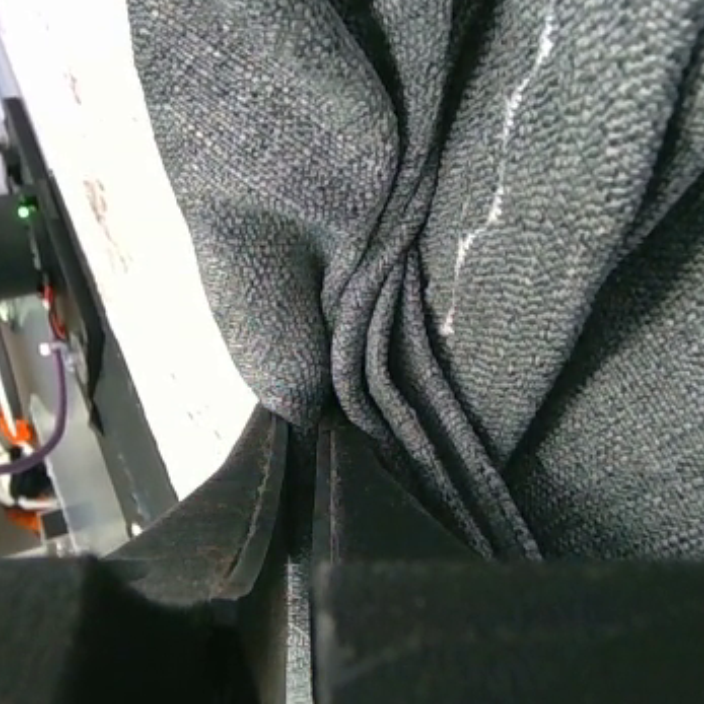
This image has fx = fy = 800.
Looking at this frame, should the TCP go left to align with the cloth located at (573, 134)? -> no
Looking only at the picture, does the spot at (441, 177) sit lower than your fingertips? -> no
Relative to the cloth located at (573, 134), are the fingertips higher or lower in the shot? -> lower
